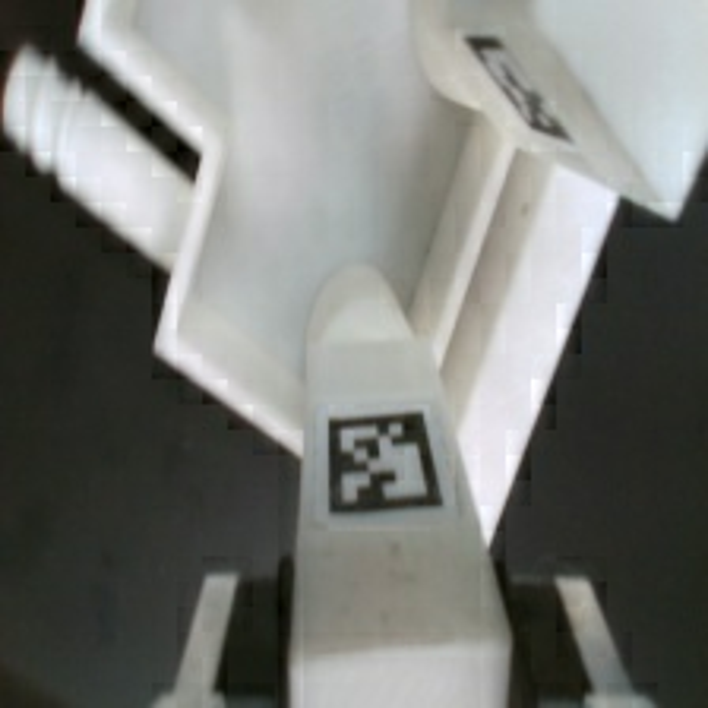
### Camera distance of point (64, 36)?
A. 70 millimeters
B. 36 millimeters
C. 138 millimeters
C

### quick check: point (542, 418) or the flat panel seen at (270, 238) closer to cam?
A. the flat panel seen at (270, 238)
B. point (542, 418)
A

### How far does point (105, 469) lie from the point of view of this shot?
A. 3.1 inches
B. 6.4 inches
B

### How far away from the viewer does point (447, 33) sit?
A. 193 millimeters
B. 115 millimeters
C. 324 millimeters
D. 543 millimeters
B

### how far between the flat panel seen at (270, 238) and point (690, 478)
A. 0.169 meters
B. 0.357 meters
A

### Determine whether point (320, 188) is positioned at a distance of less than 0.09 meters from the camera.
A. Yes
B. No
B

